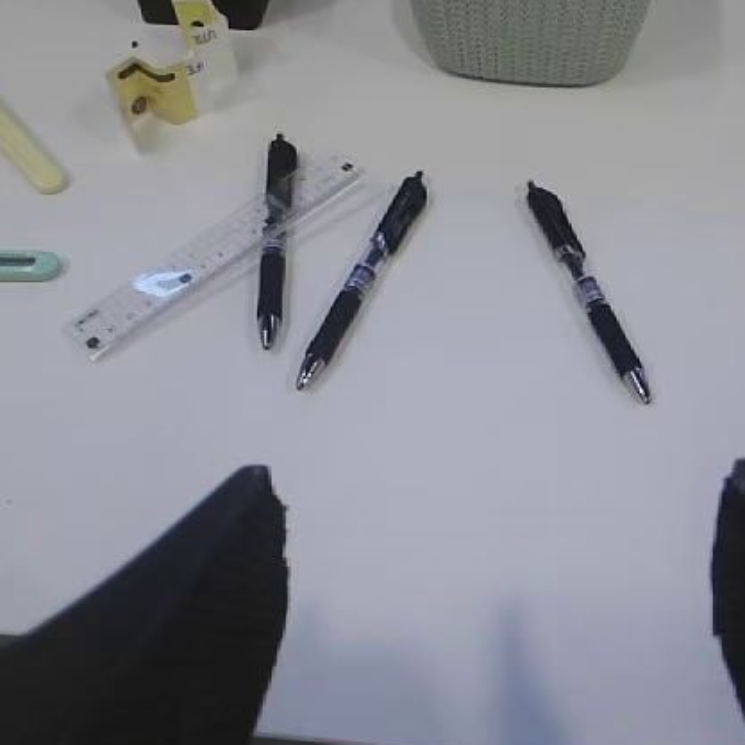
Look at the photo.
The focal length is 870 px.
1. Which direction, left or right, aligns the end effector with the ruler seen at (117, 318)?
left
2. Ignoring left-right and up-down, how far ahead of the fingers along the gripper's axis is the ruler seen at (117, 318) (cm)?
28
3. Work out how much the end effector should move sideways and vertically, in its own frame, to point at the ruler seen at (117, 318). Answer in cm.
left: 17, down: 10
